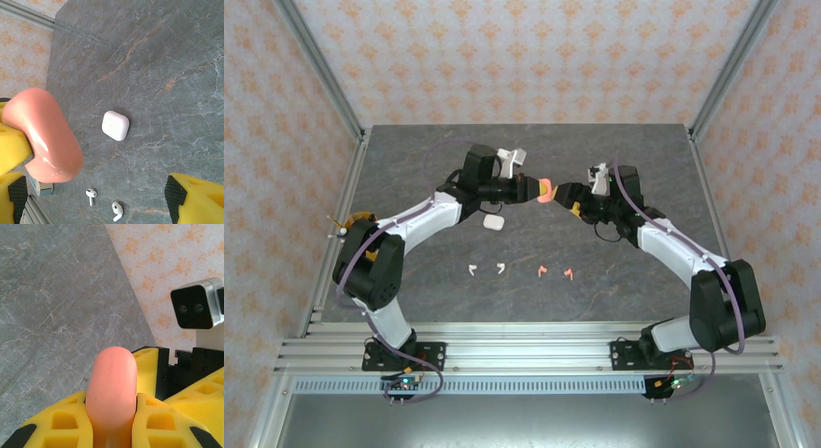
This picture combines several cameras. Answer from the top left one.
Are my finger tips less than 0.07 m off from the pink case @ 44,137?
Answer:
Yes
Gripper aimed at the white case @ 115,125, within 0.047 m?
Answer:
No
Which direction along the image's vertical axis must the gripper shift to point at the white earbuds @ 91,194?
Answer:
down
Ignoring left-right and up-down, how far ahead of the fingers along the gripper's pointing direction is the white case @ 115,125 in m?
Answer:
0.204
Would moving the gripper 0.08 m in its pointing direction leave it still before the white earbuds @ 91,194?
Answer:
Yes
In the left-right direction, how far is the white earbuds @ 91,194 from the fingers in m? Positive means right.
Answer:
-0.008
